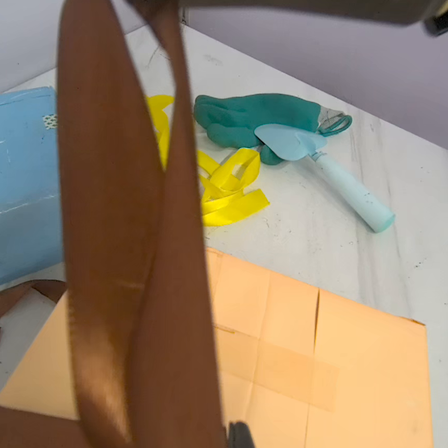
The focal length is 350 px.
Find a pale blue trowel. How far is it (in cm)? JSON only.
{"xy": [294, 143], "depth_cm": 41.0}
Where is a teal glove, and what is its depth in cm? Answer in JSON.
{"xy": [227, 117], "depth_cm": 42.9}
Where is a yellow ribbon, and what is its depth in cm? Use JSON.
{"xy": [227, 206], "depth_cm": 35.5}
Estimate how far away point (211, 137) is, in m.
0.411
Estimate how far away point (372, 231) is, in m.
0.383
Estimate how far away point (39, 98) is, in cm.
31.1
